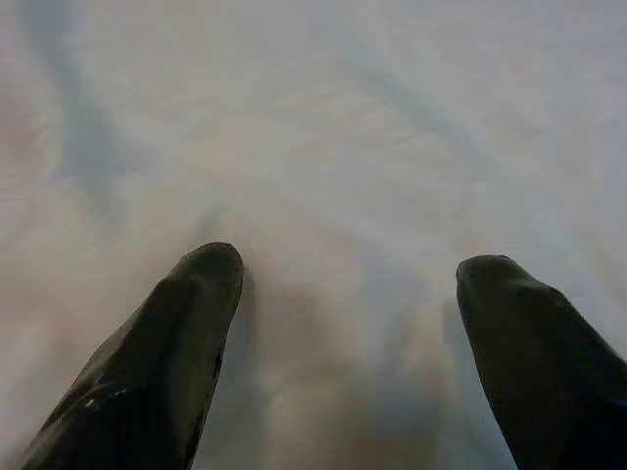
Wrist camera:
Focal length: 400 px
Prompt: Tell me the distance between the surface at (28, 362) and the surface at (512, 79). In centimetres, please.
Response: about 21.0 cm

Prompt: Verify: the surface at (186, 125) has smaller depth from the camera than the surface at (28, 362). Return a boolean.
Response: false

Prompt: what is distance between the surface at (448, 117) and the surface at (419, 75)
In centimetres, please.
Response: about 2.8 cm

